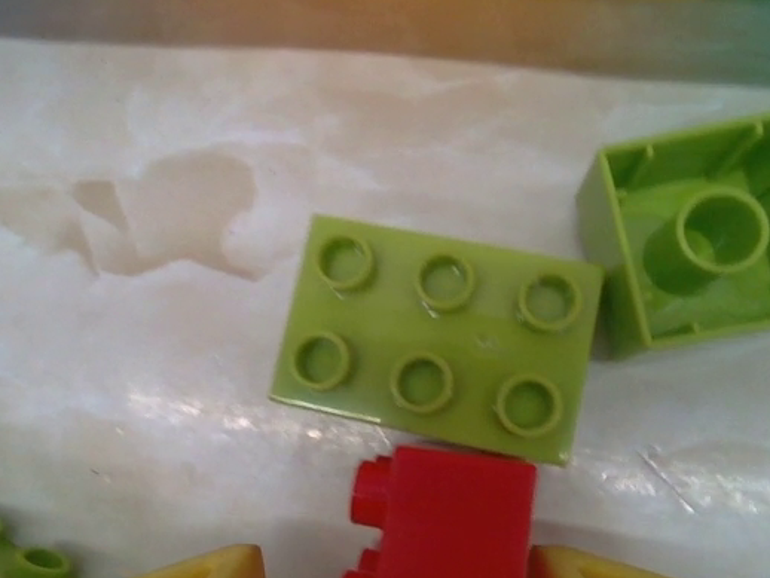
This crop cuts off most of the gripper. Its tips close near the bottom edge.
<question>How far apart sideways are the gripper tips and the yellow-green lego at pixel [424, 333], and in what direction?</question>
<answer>0.4 centimeters right</answer>
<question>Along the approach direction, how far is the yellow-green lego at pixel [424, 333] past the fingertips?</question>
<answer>1.4 centimeters</answer>
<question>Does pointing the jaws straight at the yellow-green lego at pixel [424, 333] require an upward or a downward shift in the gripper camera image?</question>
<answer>up</answer>
